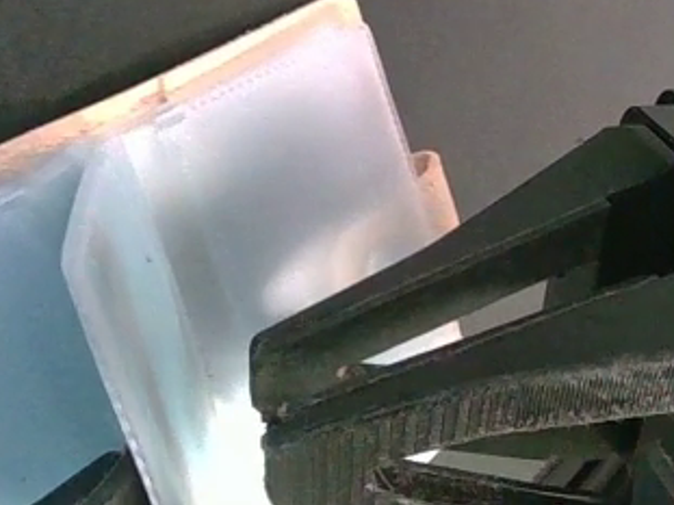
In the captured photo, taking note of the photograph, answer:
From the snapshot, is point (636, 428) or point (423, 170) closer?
point (636, 428)

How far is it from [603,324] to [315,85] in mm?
79

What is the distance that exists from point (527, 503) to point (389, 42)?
0.360ft

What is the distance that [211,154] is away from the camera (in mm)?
145

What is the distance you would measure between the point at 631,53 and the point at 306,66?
197mm

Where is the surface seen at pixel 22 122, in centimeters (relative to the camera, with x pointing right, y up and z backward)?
(-4.6, 1.9, -12.6)

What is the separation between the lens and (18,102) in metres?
0.126

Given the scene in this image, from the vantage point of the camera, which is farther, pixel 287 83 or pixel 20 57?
pixel 287 83

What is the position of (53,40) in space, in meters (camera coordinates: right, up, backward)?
(-0.043, 0.032, -0.129)

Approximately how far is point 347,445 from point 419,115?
0.106 metres

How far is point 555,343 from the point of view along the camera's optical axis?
0.112 m

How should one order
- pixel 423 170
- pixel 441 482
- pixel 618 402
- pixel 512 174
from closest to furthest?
1. pixel 618 402
2. pixel 441 482
3. pixel 423 170
4. pixel 512 174

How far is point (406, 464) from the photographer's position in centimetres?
12.8

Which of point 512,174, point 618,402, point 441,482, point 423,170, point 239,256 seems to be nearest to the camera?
point 618,402

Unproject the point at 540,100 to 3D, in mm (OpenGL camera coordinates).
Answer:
(63, 47, -256)

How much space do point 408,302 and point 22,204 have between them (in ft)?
0.194

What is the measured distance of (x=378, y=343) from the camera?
14.0cm

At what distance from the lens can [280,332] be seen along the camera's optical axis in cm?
13.7

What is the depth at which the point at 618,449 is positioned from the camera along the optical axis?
5.49 inches

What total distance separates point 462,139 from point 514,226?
0.087 metres

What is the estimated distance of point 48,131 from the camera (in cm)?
12.8

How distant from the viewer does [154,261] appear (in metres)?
0.134

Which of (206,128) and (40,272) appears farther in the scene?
(206,128)
